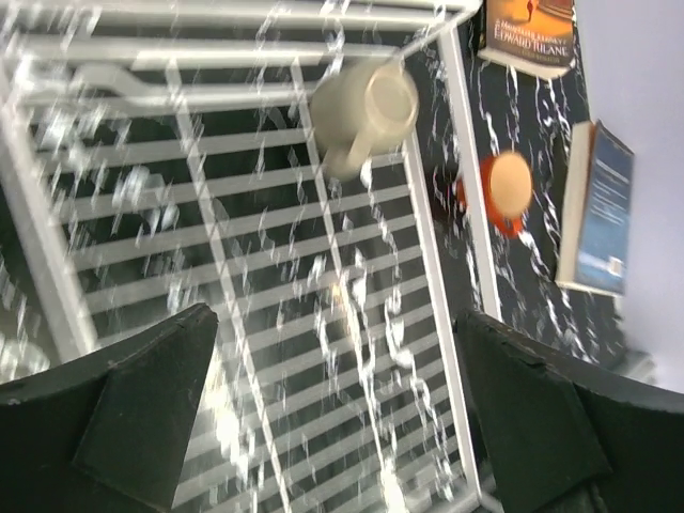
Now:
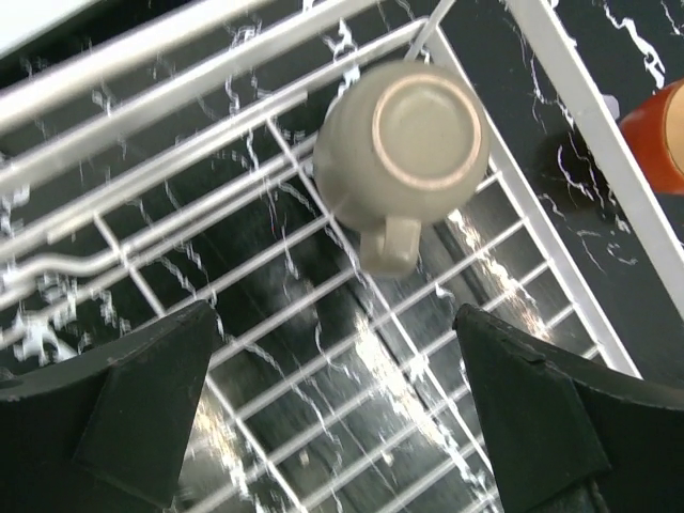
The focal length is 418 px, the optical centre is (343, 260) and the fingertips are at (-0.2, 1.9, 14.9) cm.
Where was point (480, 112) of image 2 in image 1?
[416, 106]
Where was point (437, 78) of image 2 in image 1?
[403, 79]
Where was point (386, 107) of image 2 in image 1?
[375, 79]
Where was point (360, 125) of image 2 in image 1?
[360, 82]
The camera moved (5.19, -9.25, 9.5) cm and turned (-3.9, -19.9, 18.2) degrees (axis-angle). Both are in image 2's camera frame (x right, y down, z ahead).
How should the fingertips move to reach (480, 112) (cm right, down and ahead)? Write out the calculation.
Match in image 1: (416, 106)
Lens distortion: small
Without the rotation = (416, 106) rotated by (3.9, 19.9, -18.2) degrees = (516, 11)
Parallax in y = 11 - 112 = -101 px
Pixels from centre = 11 - 260 = -249 px
Depth = (focal length × move down - pixels from centre × move ahead) / parallax = (418 × (-9.25) - (-249) × 9.5) / (-101) = (-3866.5 - (-2365.5)) / (-101) = -1501 / (-101) = 14.9 cm
Right of the camera = (x - centre x) × depth / focal length = (480 - 343) × 14.9 / 418 = 4.9 cm
Down from the camera = (y - centre y) × depth / focal length = (112 - 260) × 14.9 / 418 = -5.3 cm
From the fingertips = (right, down, depth) - fingertips = (4.9, -5.3, 14.9) - (-0.2, 1.9, 14.9) = (5.1, -7.2, 0.0) cm
Would the fingertips close on that exact spot? no
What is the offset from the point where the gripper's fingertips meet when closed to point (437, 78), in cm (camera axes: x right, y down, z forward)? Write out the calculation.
Match in image 1: (403, 79)
Lens distortion: small
Without the rotation = (403, 79) rotated by (3.9, 19.9, -18.2) degrees = (492, -11)
Parallax in y = -11 - 78 = -89 px
Pixels from centre = -11 - 260 = -271 px
Depth = (focal length × move down - pixels from centre × move ahead) / parallax = (418 × (-9.25) - (-271) × 9.5) / (-89) = (-3866.5 - (-2574.5)) / (-89) = -1292 / (-89) = 14.5 cm
Right of the camera = (x - centre x) × depth / focal length = (437 - 343) × 14.5 / 418 = 3.3 cm
Down from the camera = (y - centre y) × depth / focal length = (78 - 260) × 14.5 / 418 = -6.3 cm
From the fingertips = (right, down, depth) - fingertips = (3.3, -6.3, 14.5) - (-0.2, 1.9, 14.9) = (3.5, -8.2, -0.4) cm
Would the fingertips close on that exact spot? no
